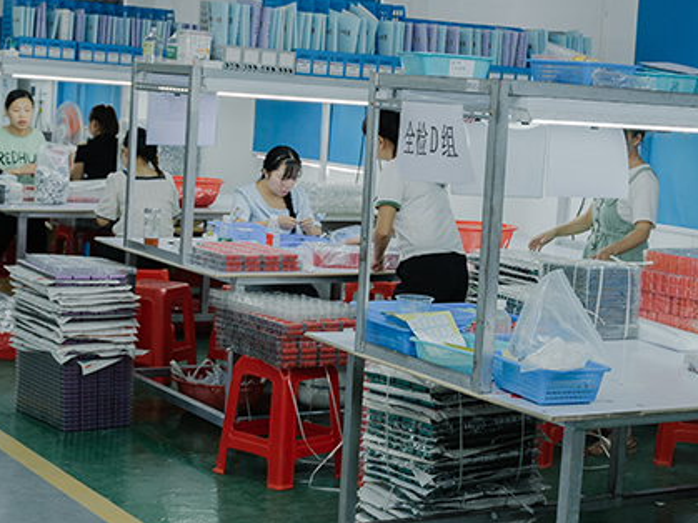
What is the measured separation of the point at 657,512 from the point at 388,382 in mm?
1571

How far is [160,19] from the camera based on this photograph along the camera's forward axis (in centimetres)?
986

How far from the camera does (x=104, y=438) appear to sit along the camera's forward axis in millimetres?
6081

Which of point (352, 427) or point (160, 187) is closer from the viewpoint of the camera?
point (352, 427)

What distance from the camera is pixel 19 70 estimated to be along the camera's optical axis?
8.04 m

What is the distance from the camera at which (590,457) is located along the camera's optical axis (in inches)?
243

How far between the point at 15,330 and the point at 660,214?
3.59 meters

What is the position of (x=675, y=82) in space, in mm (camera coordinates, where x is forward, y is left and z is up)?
(3926, -1010, 555)

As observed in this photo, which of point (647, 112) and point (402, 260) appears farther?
point (402, 260)

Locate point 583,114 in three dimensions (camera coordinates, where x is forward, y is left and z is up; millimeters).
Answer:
(3552, -654, 411)

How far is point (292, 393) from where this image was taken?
17.8 feet

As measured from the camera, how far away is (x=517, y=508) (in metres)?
4.60

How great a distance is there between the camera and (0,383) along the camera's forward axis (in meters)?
7.01

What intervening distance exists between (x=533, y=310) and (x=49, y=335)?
10.1ft

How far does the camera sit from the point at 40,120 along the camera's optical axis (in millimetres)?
11385

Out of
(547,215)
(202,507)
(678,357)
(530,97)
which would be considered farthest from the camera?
(547,215)

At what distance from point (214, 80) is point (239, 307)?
3.74 ft

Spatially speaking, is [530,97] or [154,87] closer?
[530,97]

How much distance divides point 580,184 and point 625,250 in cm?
255

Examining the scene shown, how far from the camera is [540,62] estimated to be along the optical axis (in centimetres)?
396

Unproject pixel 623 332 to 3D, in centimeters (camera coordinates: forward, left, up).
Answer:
(453, -98, -25)

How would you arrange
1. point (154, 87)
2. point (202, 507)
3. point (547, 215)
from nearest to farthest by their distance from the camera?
point (202, 507)
point (154, 87)
point (547, 215)

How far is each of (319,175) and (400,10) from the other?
93.8 inches
